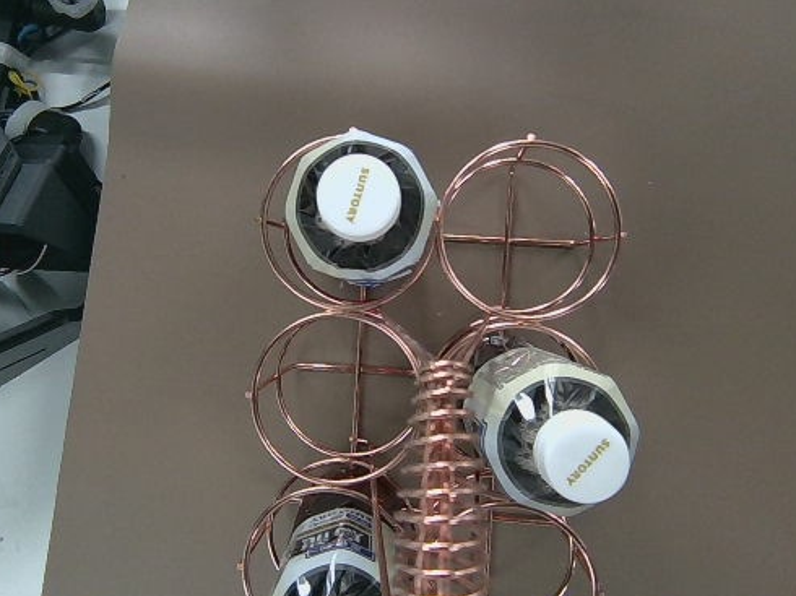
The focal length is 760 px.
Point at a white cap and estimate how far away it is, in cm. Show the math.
Pixel: (582, 457)
Endpoints: (547, 422), (616, 491)
Size in pixels = √((616 - 547)² + (491 - 422)²) = 98 px
Actual size ≈ 3.5 cm
Distance = focal length · actual size / size in pixels = 760 · 3.5 / 98 = 27.1 cm
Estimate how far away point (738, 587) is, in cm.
46.5
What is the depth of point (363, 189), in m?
0.31
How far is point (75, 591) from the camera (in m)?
0.51
